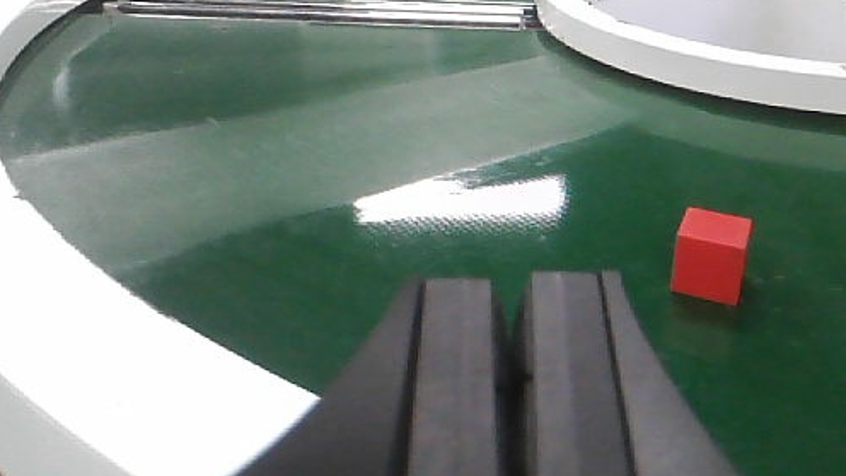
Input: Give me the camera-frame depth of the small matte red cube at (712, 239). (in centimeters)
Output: 43.4 cm
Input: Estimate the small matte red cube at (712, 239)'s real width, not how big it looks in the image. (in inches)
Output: 1.4 in
